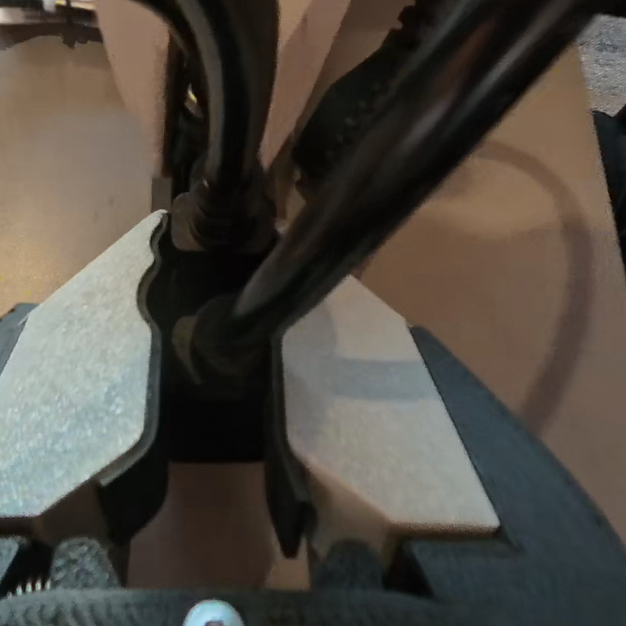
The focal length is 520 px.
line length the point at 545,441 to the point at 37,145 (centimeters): 19.9
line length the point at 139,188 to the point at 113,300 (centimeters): 9.4
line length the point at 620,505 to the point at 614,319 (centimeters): 6.2
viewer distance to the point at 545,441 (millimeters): 190
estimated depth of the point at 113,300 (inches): 3.7
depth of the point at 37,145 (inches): 6.7
